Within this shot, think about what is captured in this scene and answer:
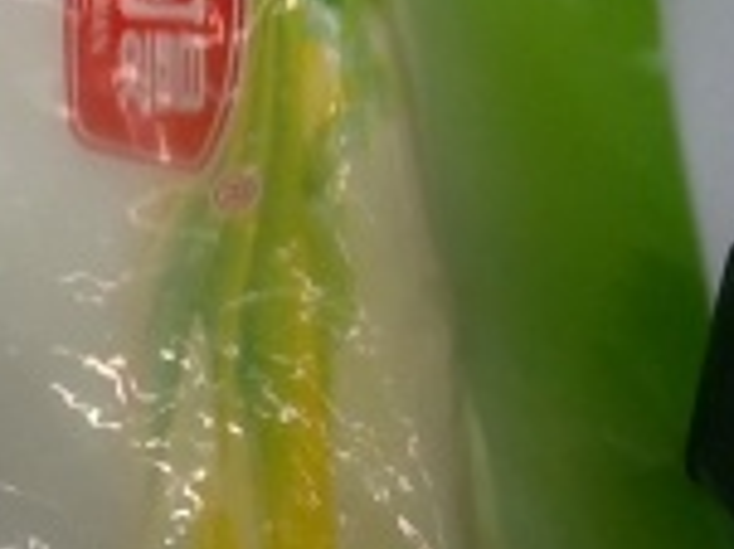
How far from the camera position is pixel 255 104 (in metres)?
0.112

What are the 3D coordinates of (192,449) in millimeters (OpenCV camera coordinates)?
(-16, 16, 97)

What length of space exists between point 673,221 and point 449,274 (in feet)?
0.100

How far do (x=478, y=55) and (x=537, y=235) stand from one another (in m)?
0.022

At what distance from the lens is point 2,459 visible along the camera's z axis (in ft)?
0.308

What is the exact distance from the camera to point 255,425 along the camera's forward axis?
98mm

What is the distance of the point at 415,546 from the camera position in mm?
97

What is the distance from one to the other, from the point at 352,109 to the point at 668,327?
0.040m

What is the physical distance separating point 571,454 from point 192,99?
5.2 centimetres

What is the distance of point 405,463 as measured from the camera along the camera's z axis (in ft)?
0.326

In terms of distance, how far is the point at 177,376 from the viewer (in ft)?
0.325

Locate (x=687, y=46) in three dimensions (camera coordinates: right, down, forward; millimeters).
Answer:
(39, -29, 143)

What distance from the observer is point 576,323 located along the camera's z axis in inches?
4.55

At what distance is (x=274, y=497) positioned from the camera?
9.6 centimetres

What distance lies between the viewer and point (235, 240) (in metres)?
0.106

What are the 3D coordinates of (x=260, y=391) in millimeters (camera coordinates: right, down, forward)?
(-10, 11, 100)

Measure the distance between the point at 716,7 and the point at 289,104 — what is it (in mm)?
65
